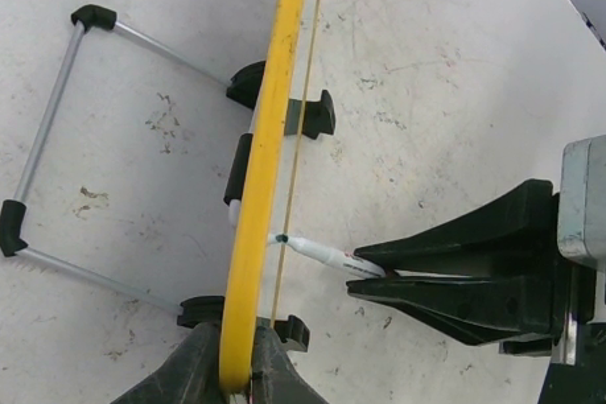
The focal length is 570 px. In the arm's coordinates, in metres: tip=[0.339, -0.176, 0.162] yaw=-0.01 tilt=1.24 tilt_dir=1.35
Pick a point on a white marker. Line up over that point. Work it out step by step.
White marker: at (328, 255)
Where the gripper would land: (84, 387)
Gap right in the picture: about 0.107 m
Gap up in the picture: about 0.071 m
Picture right, in the arm's axes = (cos(yaw), sin(yaw)) = (cos(-0.01), sin(-0.01)) = (1.000, -0.010)
Picture up, in the arm's axes = (-sin(yaw), cos(yaw)) = (0.010, 1.000)
Move = gap right * picture right + gap up * picture up = 0.107 * (1.000, -0.010) + 0.071 * (0.010, 1.000) = (0.108, 0.070) m
New position = tip + move = (0.339, -0.176) + (0.108, 0.070) = (0.447, -0.106) m
Distance to move = sqrt(0.108^2 + 0.070^2) = 0.129 m
Already lined up (within 0.02 m)? 0.129 >= 0.02, so no
